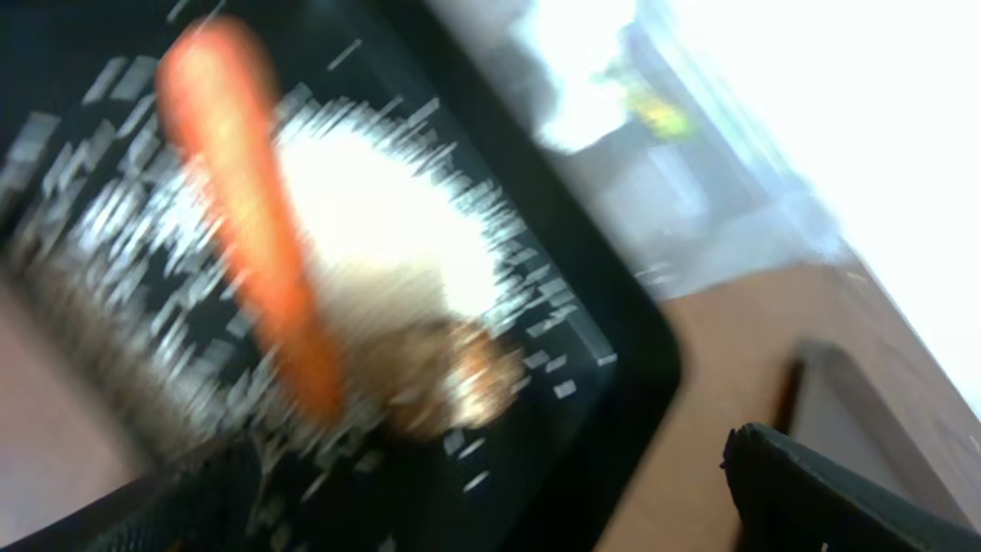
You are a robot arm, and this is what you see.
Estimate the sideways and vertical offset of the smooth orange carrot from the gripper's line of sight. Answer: Move 3.5 inches left and 2.4 inches up.
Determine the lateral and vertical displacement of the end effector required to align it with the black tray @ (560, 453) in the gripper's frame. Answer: Move 1.2 inches right and 3.6 inches down.
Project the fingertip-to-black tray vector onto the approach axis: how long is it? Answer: About 3.5 inches.
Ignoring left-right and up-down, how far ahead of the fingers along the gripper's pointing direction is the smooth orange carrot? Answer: 3.9 inches from the fingertips.
